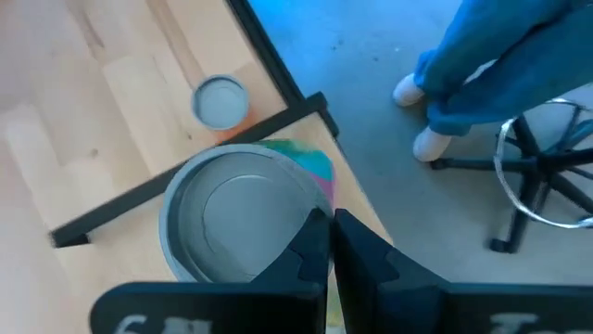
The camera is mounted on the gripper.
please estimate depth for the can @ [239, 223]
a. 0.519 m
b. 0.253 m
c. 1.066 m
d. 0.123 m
d
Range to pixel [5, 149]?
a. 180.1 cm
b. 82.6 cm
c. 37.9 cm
c
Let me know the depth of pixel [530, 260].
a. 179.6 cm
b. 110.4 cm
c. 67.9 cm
b
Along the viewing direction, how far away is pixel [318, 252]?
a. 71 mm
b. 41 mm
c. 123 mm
a
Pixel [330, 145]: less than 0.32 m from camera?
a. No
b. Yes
b
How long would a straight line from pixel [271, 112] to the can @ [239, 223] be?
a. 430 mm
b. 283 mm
b
